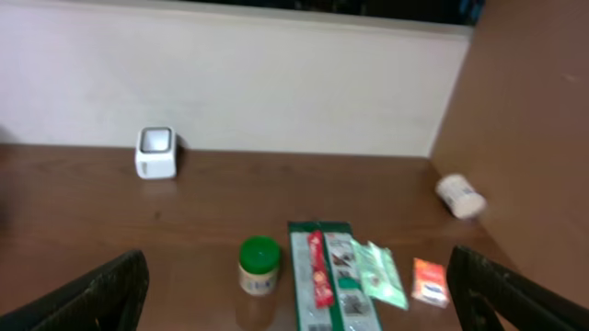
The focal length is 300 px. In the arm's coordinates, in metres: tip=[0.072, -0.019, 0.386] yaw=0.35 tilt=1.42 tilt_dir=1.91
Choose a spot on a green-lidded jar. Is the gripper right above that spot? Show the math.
Green-lidded jar: pixel (260, 248)
Going straight down, the gripper lands: below the image
Error right in the image: about -0.033 m
Error up in the image: about 0.276 m
Image right, in the arm's axes = (cos(yaw), sin(yaw)) = (cos(0.35), sin(0.35)) = (0.939, 0.343)
Image up, in the arm's axes = (-sin(yaw), cos(yaw)) = (-0.343, 0.939)
Move = error right * image right + error up * image up = -0.033 * (0.939, 0.343) + 0.276 * (-0.343, 0.939) = (-0.126, 0.248) m
Target = tip + move = (0.072, -0.019) + (-0.126, 0.248) = (-0.054, 0.229) m
Distance to move = sqrt((-0.126)^2 + 0.248^2) = 0.278 m
Lined up (within 0.02 m)? 0.278 >= 0.02, so no
